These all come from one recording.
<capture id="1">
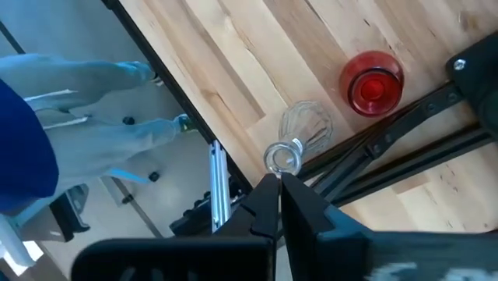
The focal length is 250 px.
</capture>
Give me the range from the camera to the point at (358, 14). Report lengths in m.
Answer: 0.291
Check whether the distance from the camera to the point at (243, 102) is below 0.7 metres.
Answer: Yes
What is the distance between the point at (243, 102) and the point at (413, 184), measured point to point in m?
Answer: 0.256
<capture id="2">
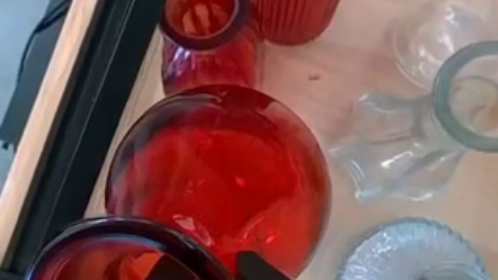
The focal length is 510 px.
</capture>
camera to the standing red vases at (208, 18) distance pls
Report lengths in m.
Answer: 0.207
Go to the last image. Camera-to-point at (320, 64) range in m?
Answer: 0.311
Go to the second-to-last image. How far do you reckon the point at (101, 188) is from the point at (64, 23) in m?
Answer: 1.151
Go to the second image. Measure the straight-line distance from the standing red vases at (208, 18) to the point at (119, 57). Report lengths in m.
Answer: 0.145
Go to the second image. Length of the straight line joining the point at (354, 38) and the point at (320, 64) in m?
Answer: 0.025
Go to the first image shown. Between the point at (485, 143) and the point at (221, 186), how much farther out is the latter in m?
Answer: 0.106
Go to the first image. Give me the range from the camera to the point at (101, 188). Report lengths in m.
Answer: 1.906
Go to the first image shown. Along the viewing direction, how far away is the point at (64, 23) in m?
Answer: 1.581
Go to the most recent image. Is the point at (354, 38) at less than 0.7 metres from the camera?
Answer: Yes
